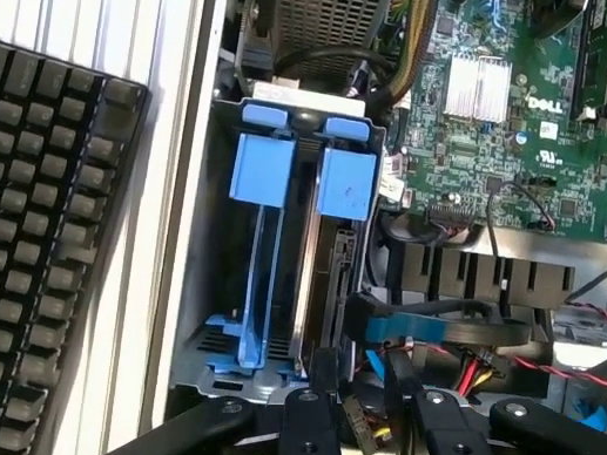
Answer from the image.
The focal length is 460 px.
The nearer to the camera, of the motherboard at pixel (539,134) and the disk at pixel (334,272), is the disk.
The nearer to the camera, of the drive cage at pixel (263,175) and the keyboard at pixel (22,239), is the drive cage.
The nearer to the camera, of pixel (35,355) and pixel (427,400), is pixel (427,400).
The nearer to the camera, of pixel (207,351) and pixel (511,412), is pixel (511,412).
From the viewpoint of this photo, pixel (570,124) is 32.6 cm away.
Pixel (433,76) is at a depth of 32.2 cm.
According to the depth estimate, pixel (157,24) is 33.8 cm from the camera.
